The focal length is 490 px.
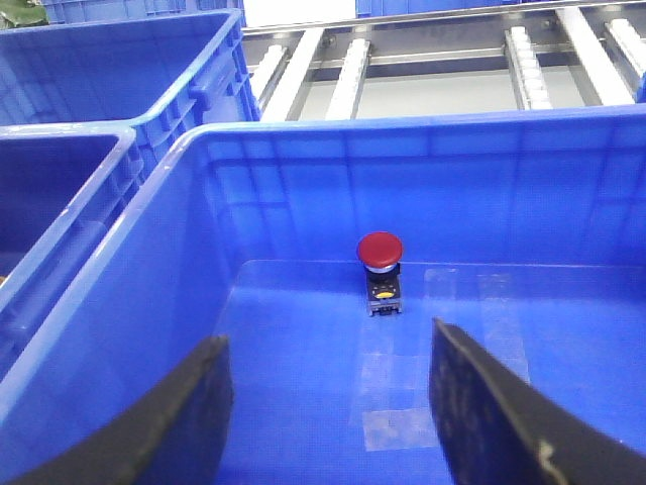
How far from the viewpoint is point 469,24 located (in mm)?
888

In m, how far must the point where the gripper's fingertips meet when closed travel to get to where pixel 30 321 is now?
0.255

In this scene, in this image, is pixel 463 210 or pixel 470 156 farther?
pixel 463 210

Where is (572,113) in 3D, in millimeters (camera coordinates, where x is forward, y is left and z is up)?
(359, -177, 85)

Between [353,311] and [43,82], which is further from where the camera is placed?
[43,82]

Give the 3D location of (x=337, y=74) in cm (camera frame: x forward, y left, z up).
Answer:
(94.6, -2.0, 30.1)

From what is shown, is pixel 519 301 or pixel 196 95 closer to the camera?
pixel 519 301

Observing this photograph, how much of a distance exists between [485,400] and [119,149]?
1.291ft

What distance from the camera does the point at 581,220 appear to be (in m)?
0.412

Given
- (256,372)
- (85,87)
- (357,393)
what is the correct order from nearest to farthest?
(357,393) → (256,372) → (85,87)

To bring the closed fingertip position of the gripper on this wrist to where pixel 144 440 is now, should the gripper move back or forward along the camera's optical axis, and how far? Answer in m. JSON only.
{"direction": "back", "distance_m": 0.044}

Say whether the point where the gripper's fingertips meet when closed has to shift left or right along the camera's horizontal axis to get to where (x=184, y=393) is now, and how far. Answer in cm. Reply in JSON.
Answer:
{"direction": "left", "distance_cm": 2.5}

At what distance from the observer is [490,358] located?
97 mm

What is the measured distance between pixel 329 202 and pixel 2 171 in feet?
1.107

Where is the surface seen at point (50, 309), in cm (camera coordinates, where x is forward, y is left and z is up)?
(31.4, 17.3, -4.9)

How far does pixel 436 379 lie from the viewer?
0.362 ft

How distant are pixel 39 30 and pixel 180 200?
501mm

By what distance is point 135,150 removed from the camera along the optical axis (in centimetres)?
43.1

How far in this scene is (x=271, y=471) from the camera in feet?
1.158

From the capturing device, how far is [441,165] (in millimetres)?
400

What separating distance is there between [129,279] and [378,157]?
8.30 inches

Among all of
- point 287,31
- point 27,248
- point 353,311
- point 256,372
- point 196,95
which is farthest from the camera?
point 287,31

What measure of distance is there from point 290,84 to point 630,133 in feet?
1.805

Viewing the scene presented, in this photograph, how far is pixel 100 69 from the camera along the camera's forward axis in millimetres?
731

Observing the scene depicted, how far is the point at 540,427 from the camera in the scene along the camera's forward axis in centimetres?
7.3

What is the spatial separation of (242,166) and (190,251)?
87 millimetres

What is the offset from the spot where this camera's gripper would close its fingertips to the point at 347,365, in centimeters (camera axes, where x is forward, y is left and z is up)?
(29.1, -1.6, -7.8)
